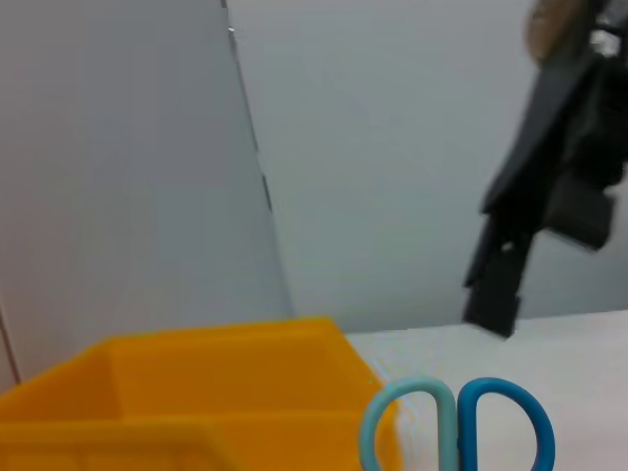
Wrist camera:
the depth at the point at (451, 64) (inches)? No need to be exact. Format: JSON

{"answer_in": 30}

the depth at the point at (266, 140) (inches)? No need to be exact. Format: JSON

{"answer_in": 32}

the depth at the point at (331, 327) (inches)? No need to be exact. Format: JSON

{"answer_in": 17}

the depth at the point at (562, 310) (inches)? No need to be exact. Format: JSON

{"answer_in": 31}

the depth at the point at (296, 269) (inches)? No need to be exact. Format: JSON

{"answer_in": 33}

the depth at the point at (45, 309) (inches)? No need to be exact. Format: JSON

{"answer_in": 19}

